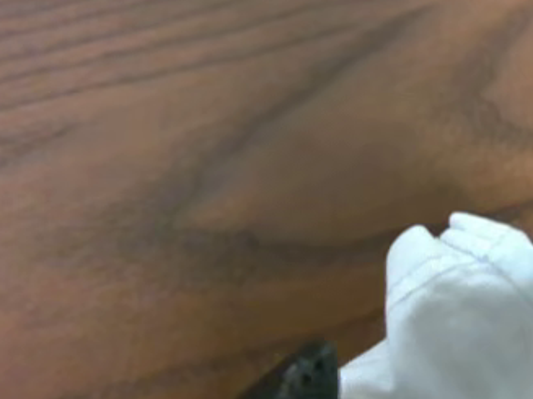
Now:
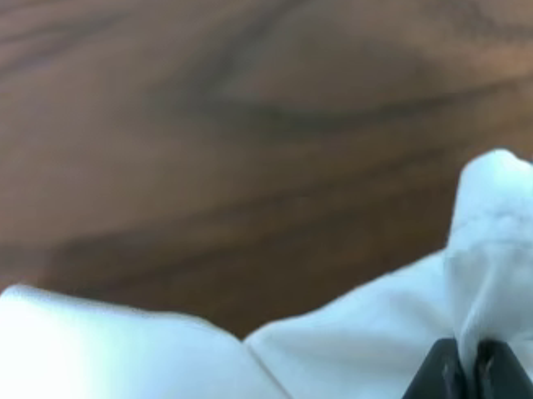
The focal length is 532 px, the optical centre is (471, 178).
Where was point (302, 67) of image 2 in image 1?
[288, 185]
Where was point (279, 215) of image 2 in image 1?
[250, 378]
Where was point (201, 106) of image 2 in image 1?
[162, 235]
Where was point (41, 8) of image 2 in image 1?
out of view
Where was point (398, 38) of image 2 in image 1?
[404, 148]
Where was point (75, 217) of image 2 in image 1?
out of view
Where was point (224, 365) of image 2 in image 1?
out of view
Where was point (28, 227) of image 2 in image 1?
out of view
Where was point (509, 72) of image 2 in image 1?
out of view
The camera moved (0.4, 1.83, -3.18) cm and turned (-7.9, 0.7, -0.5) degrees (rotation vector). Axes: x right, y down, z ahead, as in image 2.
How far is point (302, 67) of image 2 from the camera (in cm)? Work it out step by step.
Match in image 1: (288, 185)
Lens distortion: small
With the camera's turn undone = (288, 185) rotated by (7.9, -0.7, 0.5) degrees = (279, 110)
Disparity in y = 110 - 67 = 43 px
Pixels from centre = 110 - 178 = -68 px
Depth = (focal length * move down - pixels from centre * move ahead) / disparity = (532 * 1.83 - (-68) * (-3.18)) / 43 = (973.56 - 216.24) / 43 = 757.32 / 43 = 17.6 cm
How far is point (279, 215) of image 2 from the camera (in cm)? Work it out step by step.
Match in image 1: (250, 378)
Lens distortion: small
With the camera's turn undone = (250, 378) rotated by (7.9, -0.7, 0.5) degrees = (250, 297)
Disparity in y = 297 - 215 = 82 px
Pixels from centre = 297 - 178 = 119 px
Depth = (focal length * move down - pixels from centre * move ahead) / disparity = (532 * 1.83 - 119 * (-3.18)) / 82 = (973.56 - (-378.42)) / 82 = 1351.98 / 82 = 16.5 cm
